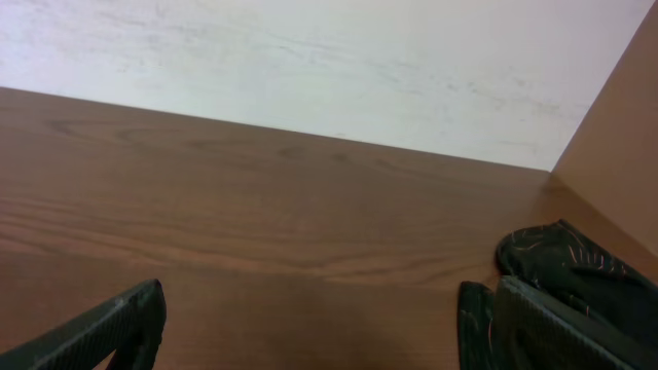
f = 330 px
Looking at this photo, what's the depth of pixel (82, 50)?
[1] 259 mm
[2] 513 mm
2
Compute the depth of pixel (212, 15) in camera coordinates.
[1] 274 mm
[2] 1651 mm
[3] 498 mm
[4] 907 mm
3
What is the distance between the camera and pixel (601, 68)?
[1] 1203 mm
[2] 572 mm
2
I'd like to know which is nearer the camera: pixel (512, 172) or pixel (489, 29).
[1] pixel (512, 172)
[2] pixel (489, 29)
2
Give the depth of pixel (408, 327) relative to the camera.
[1] 189 mm
[2] 463 mm
[3] 296 mm
3
please estimate depth for pixel (262, 136)
[1] 567 mm
[2] 316 mm
1
distance pixel (408, 327) and pixel (512, 172)
[1] 103 mm
[2] 222 mm
[3] 481 mm
3
